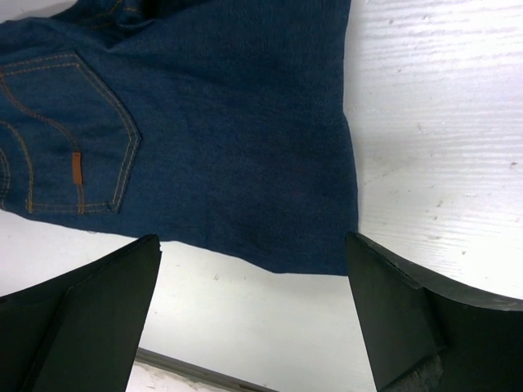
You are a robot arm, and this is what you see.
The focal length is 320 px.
Tell me how far the end effector's fingertips are from the trousers near (203, 122). I need it in mm. No need to be exact. 113 millimetres away.
